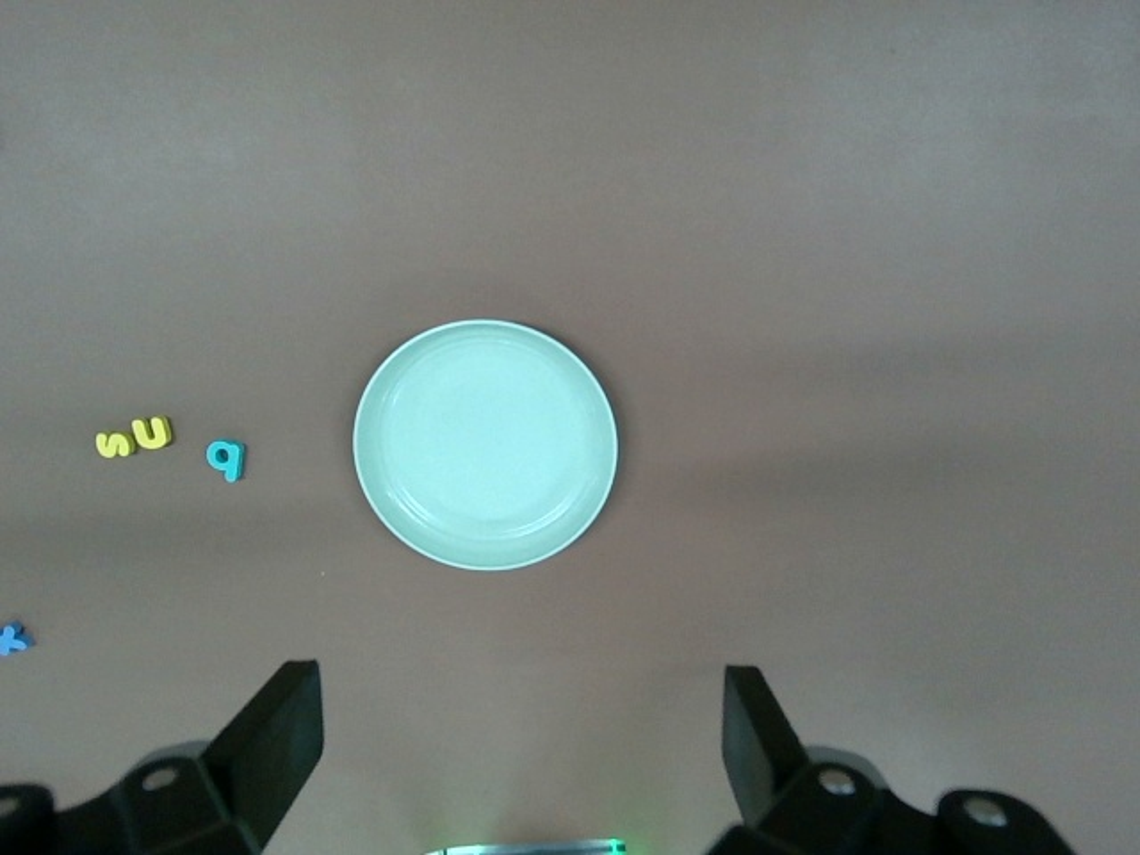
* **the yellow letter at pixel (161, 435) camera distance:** 52.6 centimetres
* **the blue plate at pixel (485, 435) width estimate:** 19.8 centimetres
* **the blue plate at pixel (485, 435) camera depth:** 53.9 centimetres
